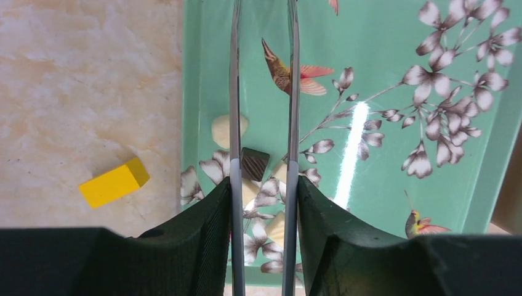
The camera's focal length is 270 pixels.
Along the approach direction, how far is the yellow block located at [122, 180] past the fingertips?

47mm more.

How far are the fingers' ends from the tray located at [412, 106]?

Roughly 180mm.

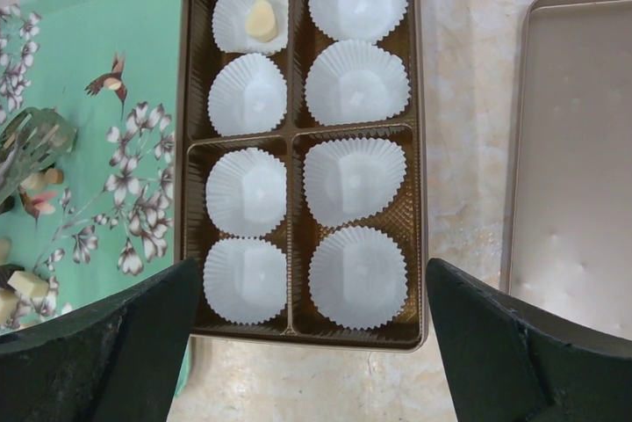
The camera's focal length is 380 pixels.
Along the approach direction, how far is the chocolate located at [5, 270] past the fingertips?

141mm more.

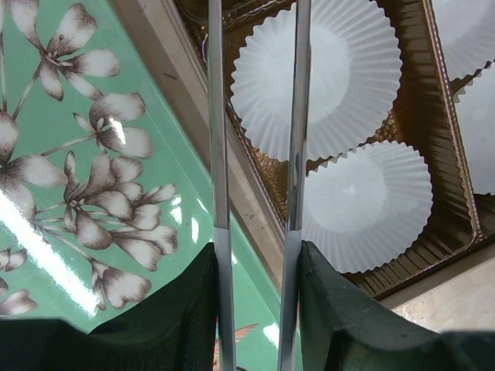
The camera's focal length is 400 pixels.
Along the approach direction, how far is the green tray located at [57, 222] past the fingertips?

44mm more.

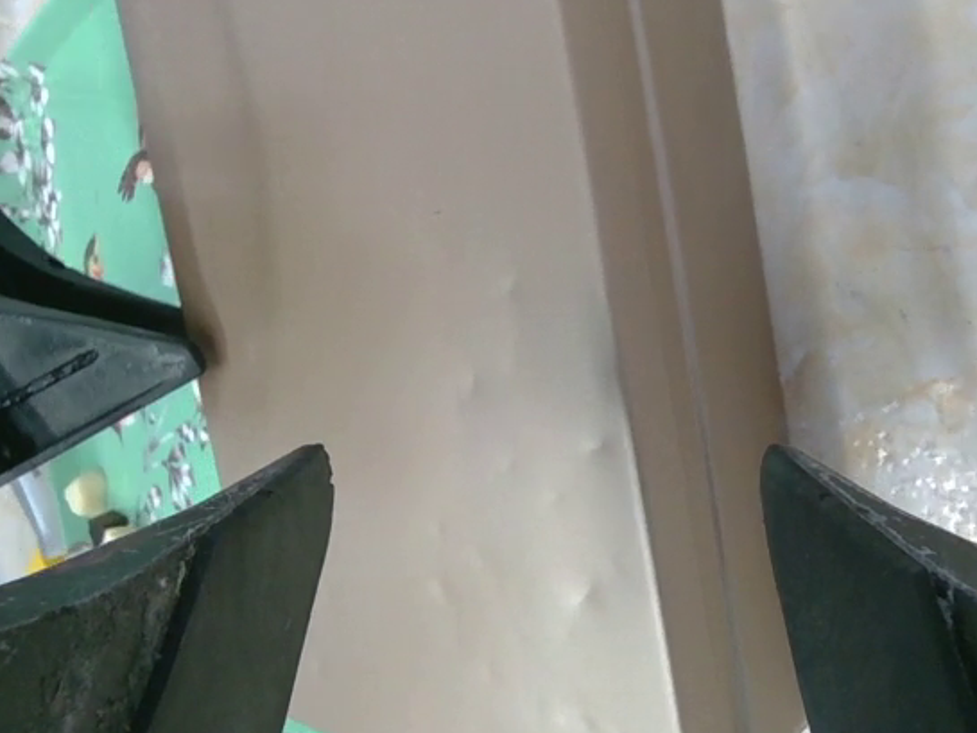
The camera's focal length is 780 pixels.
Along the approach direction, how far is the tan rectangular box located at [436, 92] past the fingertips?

82mm more.

